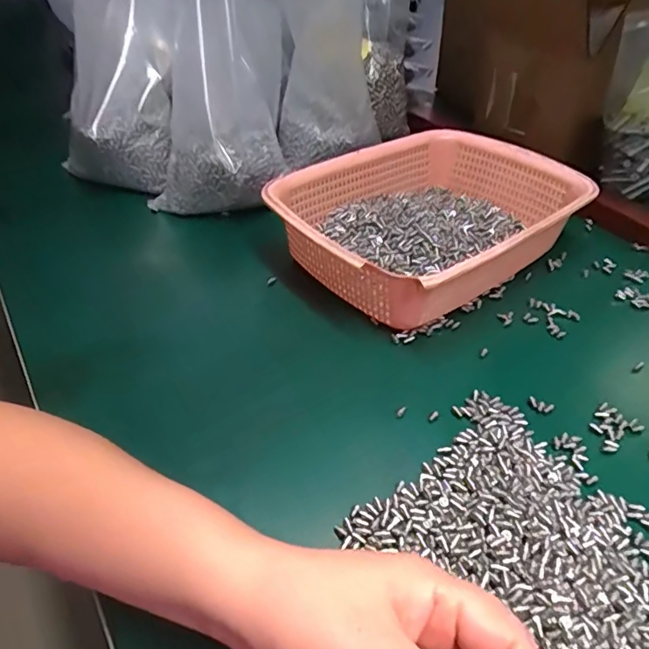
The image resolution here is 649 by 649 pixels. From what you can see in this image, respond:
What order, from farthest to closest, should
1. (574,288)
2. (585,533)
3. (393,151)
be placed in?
1. (393,151)
2. (574,288)
3. (585,533)

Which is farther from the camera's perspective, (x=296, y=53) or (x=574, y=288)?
(x=296, y=53)

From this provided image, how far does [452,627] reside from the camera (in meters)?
0.187

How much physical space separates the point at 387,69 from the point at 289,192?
0.295 meters

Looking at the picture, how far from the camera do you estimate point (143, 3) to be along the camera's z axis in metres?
0.558

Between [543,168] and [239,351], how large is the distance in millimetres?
435

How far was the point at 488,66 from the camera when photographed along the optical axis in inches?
27.94

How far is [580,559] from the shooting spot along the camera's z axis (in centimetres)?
28.7

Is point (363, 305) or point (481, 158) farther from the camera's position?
point (481, 158)

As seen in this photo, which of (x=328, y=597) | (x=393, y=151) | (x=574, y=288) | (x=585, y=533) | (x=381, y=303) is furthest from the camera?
(x=393, y=151)

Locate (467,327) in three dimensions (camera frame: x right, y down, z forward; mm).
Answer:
(129, 4, 467)

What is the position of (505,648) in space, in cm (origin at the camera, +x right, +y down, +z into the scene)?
(6.5, 11.7, 17.9)

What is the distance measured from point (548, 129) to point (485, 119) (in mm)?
103

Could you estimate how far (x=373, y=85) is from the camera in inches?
27.33

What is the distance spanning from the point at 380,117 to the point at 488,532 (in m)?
0.578

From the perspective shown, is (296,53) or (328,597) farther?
(296,53)

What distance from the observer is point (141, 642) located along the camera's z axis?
26.1 cm

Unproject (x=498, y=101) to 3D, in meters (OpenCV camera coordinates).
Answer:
(0.236, -0.301, 0.729)

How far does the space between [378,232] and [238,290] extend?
0.203m

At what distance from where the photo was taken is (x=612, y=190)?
0.657 metres

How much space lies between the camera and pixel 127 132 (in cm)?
61.4

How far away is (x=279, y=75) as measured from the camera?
0.608 m

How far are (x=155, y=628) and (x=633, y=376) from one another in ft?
1.292
